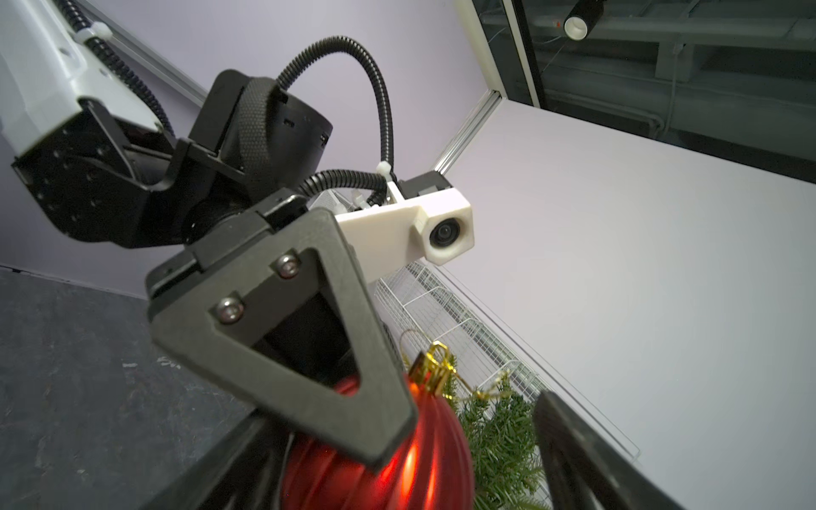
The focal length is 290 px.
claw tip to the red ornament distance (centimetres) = 2.7
